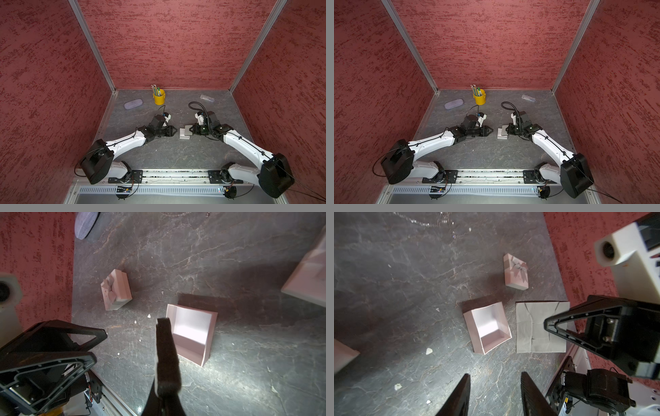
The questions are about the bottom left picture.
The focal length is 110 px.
Q: Could you work out the distance between the table near (116, 289) and the spot at pixel (291, 333)?
A: approx 300 mm
Q: What's the distance from my viewpoint to the table near (116, 289)?
A: Somewhere near 271 mm.
Q: Where along the depth axis is the spot at pixel (206, 242), counting from the camera?
A: The spot at pixel (206, 242) sits about 184 mm away.
Q: Estimate how far from the lens the spot at pixel (222, 387) is.
A: The camera is 173 mm from the spot at pixel (222, 387).
Q: camera to the spot at pixel (293, 308) distance pls
A: About 129 mm from the camera.
